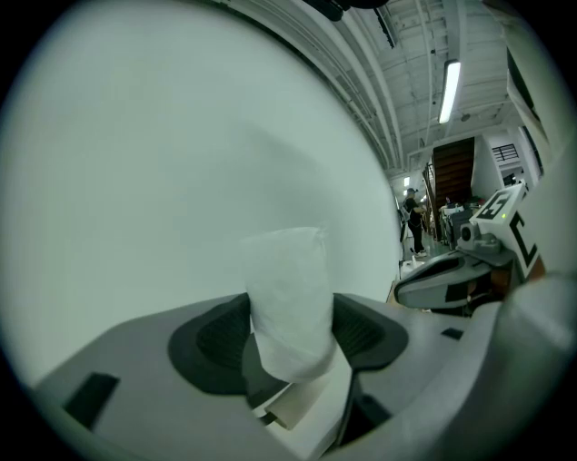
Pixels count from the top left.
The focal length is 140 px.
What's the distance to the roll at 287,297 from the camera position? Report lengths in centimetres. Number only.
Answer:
7.5
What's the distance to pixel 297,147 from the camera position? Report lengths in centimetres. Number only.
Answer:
32.1
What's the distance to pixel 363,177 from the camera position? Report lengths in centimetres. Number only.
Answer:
81.2
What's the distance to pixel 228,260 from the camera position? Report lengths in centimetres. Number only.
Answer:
16.8
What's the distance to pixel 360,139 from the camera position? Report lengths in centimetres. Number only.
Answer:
116.8
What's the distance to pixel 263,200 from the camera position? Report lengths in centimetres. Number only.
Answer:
22.2
